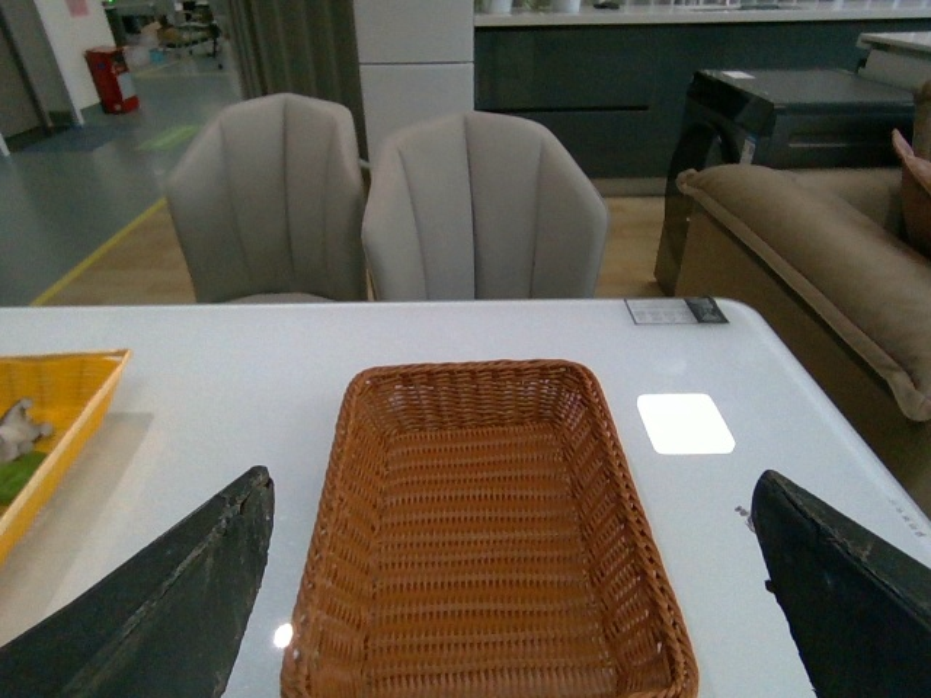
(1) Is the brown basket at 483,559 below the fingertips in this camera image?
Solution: yes
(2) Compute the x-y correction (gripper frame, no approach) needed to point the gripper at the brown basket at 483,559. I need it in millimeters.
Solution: right 6 millimeters, down 304 millimeters
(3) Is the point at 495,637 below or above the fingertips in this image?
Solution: below
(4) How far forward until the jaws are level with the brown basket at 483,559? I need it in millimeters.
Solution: 244 millimeters
